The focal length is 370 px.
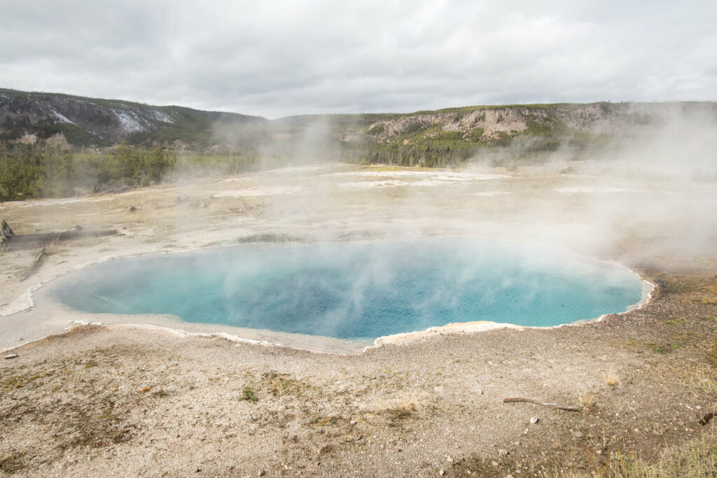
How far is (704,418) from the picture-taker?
6.00 m

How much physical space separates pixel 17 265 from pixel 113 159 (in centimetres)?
4443

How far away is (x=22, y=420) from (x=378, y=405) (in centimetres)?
662

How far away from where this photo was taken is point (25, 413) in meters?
7.14

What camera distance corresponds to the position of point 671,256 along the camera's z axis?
16438 mm

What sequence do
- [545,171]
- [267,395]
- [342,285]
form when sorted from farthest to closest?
[545,171] → [342,285] → [267,395]

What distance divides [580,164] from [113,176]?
66340 mm

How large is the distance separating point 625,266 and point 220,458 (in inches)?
680

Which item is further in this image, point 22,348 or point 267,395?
point 22,348

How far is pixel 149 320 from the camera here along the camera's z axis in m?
12.1

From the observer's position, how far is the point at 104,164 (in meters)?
49.4

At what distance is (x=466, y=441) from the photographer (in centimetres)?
602

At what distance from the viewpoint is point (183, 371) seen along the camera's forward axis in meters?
8.59

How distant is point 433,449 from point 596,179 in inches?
1808

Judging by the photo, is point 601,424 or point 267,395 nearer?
point 601,424

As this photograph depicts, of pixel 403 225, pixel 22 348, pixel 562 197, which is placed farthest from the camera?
pixel 562 197

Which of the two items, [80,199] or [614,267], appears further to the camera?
[80,199]

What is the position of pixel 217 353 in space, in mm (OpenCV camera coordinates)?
(-3619, 2928, 9570)

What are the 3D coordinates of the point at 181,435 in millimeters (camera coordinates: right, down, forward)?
(-3060, 3405, 6457)

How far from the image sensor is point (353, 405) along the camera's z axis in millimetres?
7219

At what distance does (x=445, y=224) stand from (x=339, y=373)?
1792cm

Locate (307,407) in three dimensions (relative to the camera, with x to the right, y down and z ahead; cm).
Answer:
(-100, 326, 722)

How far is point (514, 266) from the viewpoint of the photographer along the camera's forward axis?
17688 mm
